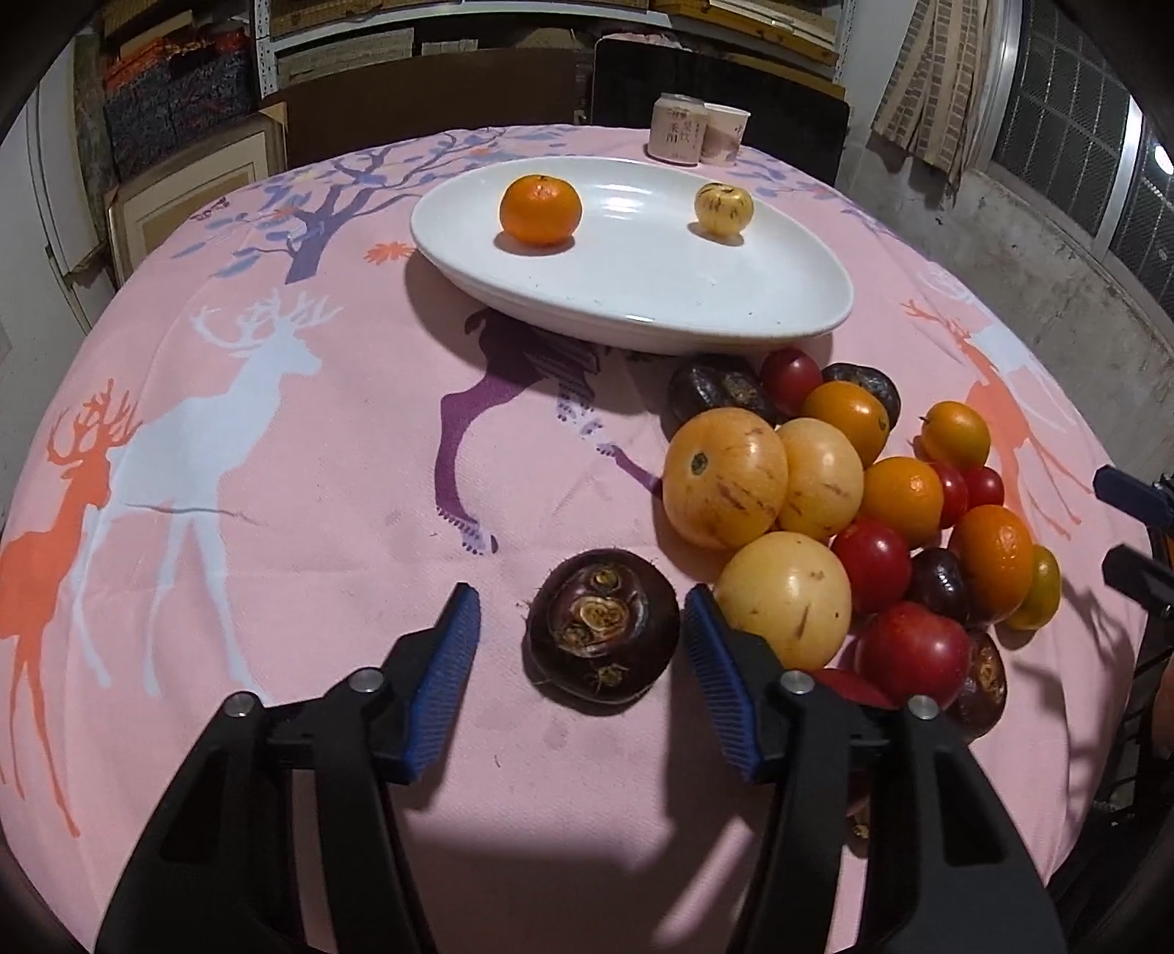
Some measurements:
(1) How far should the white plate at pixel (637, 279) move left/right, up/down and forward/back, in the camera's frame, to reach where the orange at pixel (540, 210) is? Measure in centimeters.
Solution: 5.3 to the left, 3.7 up, 1.4 back
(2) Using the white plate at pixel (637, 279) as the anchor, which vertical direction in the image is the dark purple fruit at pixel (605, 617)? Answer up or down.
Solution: down
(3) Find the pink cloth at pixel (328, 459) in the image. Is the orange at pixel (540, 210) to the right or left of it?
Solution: right
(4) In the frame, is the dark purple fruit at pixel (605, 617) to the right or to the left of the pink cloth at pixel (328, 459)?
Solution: right
